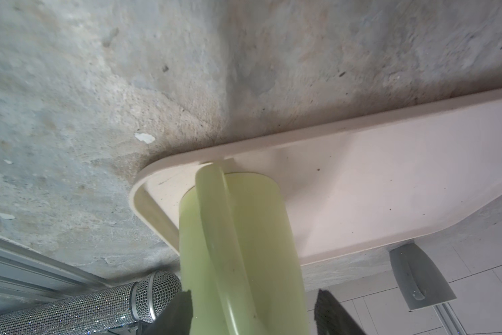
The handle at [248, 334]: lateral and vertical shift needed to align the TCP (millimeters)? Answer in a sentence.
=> Move the gripper 2 mm to the left and 13 mm down.
